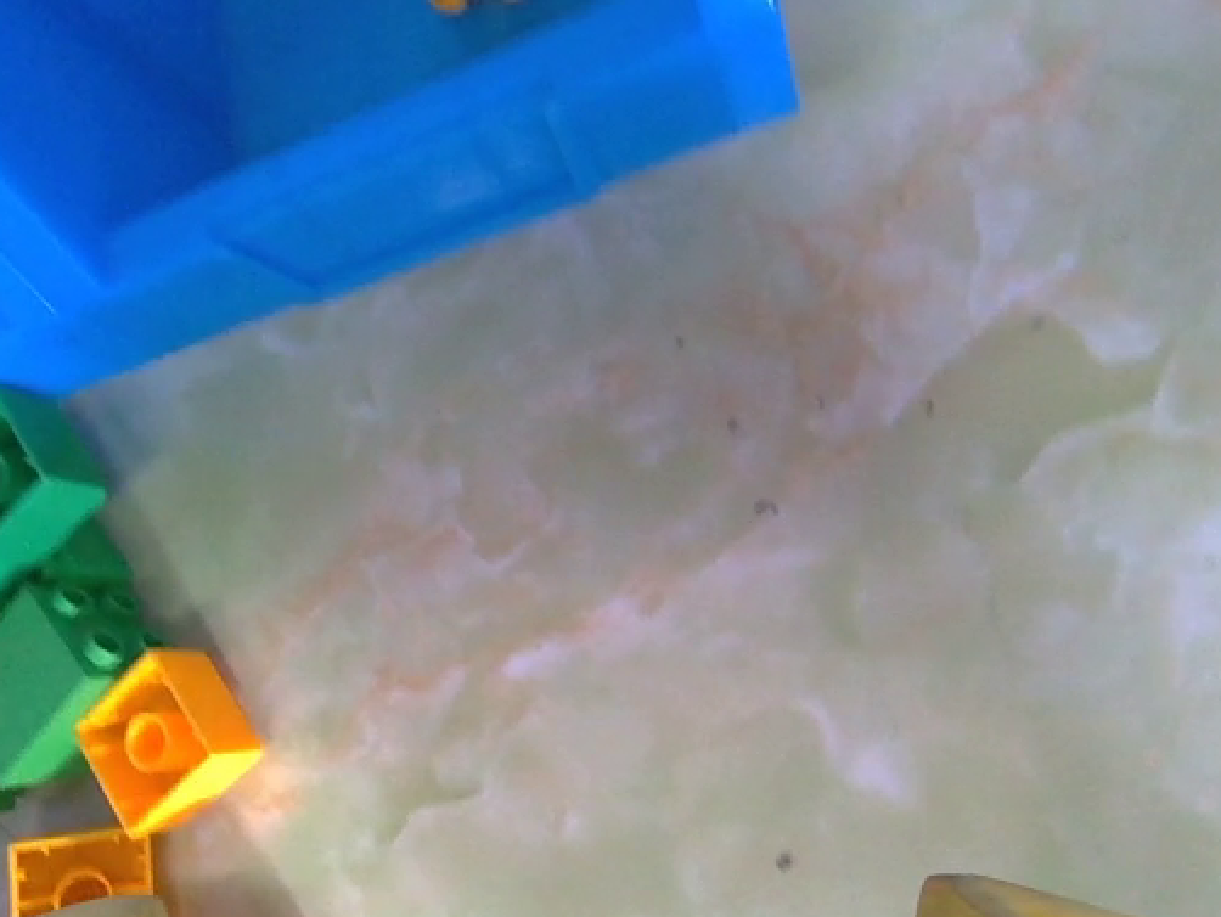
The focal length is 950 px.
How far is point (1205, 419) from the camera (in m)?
0.170
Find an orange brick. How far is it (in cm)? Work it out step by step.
Pixel: (169, 740)
Edge pixels: (96, 775), (234, 697)
Size in pixels = sqrt((234 - 96)**2 + (775 - 697)**2) = 159 px
Actual size ~ 3.7 cm
Distance = focal length * actual size / size in pixels = 950 * 3.7 / 159 = 22.1 cm
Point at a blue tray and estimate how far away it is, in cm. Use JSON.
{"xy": [23, 181], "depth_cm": 18.3}
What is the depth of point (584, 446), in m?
0.213
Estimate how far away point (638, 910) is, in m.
0.200
